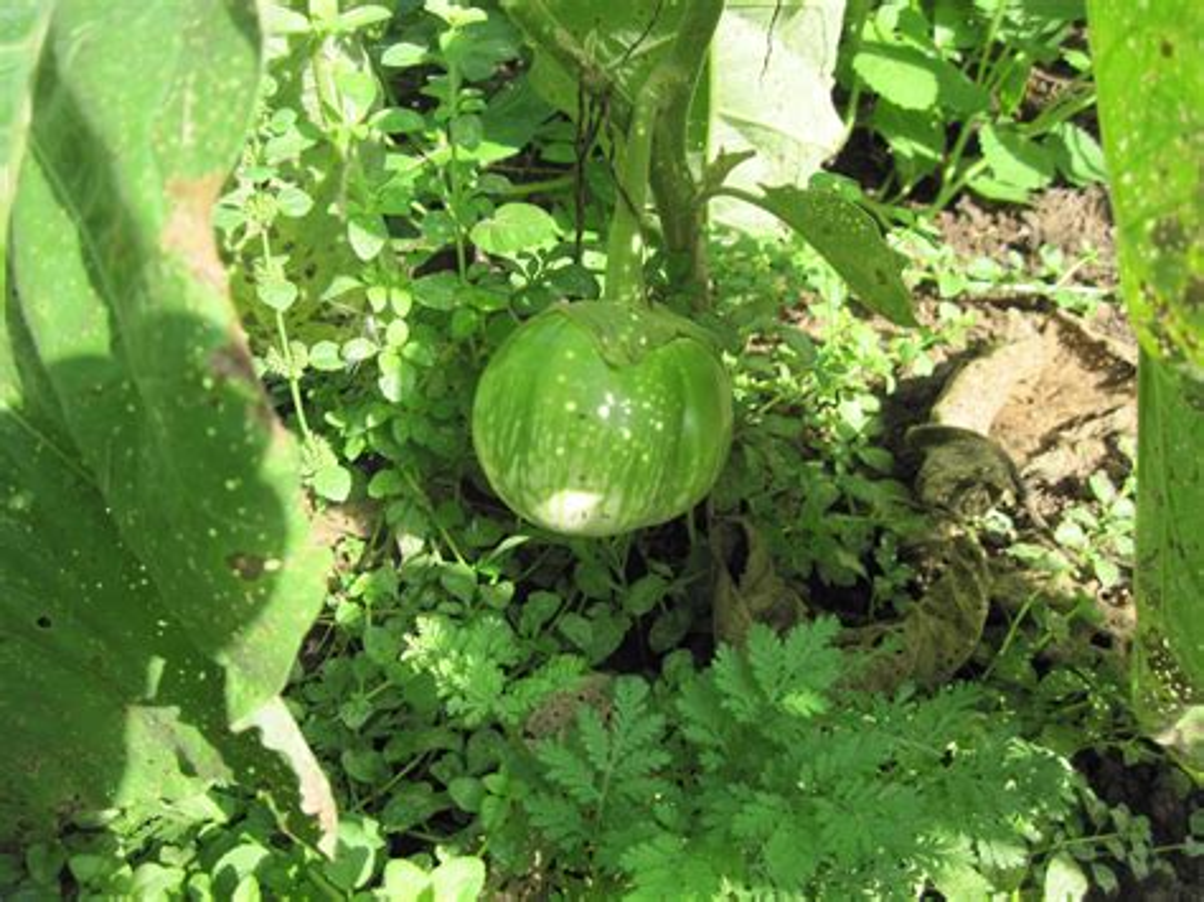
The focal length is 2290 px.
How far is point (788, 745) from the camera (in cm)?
58.7
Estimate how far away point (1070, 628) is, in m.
0.71
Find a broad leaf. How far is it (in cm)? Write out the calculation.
Location: (844, 245)
Edges: (781, 186), (915, 321)
Size in the image = √((915 - 781)² + (321 - 186)²) = 190 px
Physical size ≈ 5.3 cm
Distance from the camera = focal length × physical size / size in the image = 2290 × 5.3 / 190 = 63.9 cm
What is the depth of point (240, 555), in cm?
44.1
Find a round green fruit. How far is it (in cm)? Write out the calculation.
Location: (603, 417)
Edges: (473, 438), (730, 397)
Size in the image = √((730 - 473)² + (438 - 397)²) = 260 px
Physical size ≈ 7.0 cm
Distance from the camera = focal length × physical size / size in the image = 2290 × 7.0 / 260 = 61.7 cm
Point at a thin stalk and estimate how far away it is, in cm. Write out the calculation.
Location: (633, 199)
Edges: (621, 301), (654, 74)
Size in the image = √((654 - 621)² + (301 - 74)²) = 229 px
Physical size ≈ 6.4 cm
Distance from the camera = focal length × physical size / size in the image = 2290 × 6.4 / 229 = 64.0 cm
